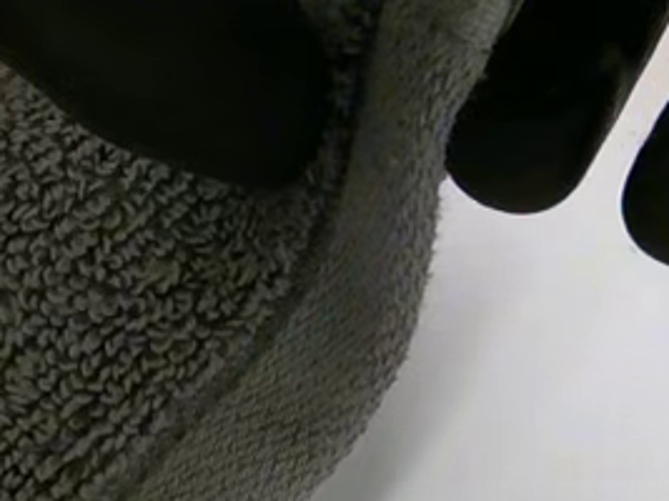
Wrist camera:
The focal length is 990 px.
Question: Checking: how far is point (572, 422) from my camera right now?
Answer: 27.4 centimeters

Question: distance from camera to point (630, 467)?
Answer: 28.0 centimeters

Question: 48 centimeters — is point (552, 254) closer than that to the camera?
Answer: yes

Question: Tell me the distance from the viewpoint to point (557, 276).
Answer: 30.5 centimeters

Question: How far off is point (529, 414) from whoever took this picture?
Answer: 26.4 centimeters

